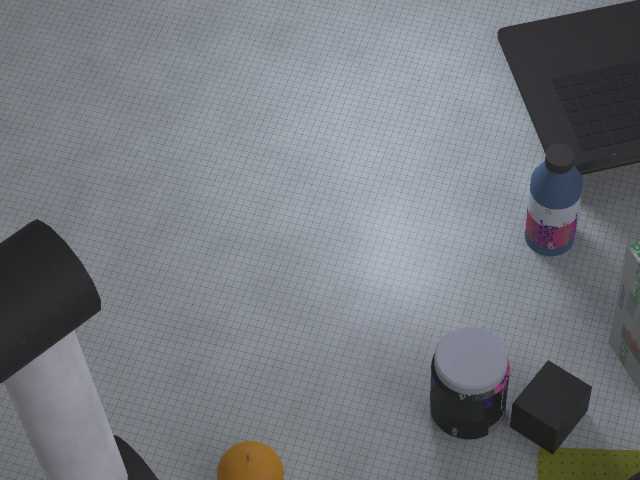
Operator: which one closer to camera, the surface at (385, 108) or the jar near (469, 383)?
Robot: jar near (469, 383)
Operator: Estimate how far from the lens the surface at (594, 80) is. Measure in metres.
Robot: 1.94
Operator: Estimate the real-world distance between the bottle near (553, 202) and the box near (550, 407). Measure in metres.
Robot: 0.22
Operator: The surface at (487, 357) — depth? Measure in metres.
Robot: 1.62
